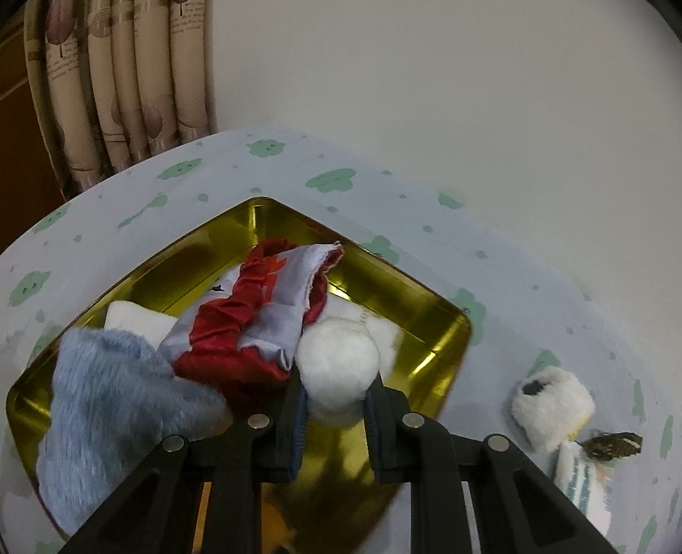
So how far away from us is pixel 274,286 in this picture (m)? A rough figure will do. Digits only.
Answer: 0.13
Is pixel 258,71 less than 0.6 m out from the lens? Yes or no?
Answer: Yes.
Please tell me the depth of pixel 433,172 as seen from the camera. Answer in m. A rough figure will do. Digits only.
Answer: 0.33
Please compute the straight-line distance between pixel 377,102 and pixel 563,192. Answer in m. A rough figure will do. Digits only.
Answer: 0.26
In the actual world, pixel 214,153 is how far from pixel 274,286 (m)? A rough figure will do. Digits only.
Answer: 0.32
